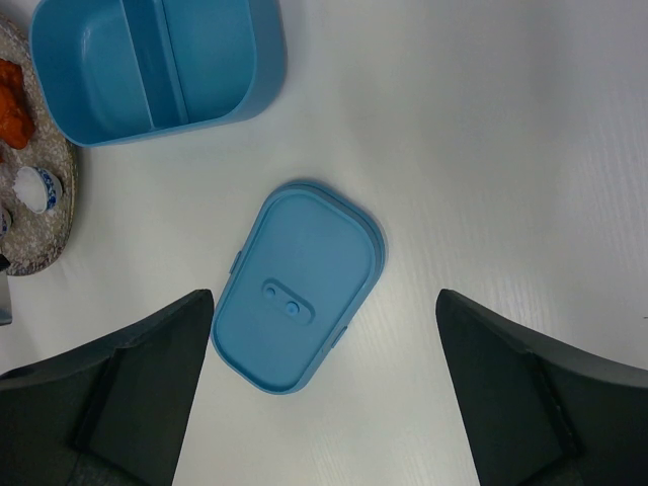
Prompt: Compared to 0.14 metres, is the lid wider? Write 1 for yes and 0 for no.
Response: 0

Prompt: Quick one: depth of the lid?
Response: 0.296 metres

